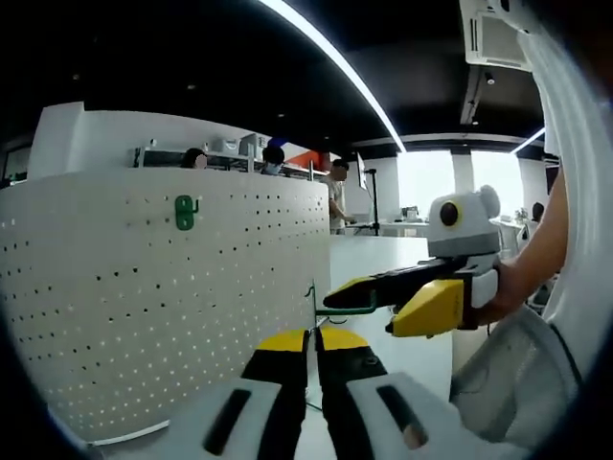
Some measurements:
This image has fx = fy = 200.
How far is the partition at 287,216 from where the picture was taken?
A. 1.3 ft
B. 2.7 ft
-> A
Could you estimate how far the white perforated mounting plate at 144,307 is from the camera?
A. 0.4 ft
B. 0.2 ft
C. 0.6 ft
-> C
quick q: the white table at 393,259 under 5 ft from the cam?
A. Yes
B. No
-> A
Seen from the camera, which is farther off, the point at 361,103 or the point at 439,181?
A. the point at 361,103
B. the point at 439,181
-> B
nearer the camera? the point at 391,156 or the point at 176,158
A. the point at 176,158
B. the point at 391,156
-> A
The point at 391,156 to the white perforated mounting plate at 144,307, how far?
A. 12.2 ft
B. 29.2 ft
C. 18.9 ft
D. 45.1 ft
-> C
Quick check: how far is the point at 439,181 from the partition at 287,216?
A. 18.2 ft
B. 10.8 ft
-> A
